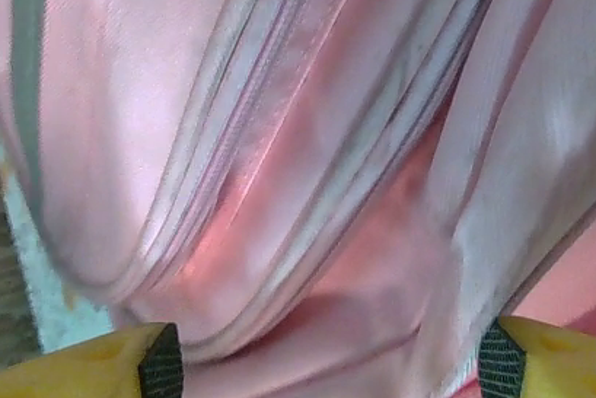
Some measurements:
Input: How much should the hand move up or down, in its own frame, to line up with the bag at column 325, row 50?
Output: 3.9 centimetres up
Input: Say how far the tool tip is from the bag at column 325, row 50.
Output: 5.3 centimetres
